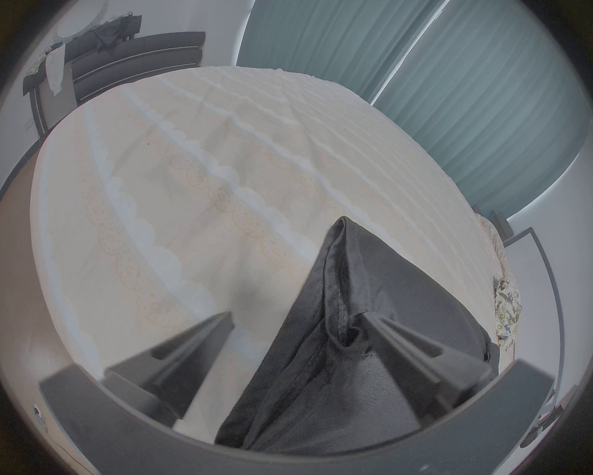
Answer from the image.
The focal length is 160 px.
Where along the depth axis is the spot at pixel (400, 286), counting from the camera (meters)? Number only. 0.130
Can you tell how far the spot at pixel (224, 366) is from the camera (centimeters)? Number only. 6.7
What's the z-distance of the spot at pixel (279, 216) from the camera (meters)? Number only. 0.124
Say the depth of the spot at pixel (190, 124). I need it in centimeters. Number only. 13.8
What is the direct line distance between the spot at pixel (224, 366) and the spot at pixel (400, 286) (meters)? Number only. 0.151
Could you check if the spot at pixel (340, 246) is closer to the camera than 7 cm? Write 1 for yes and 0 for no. 0
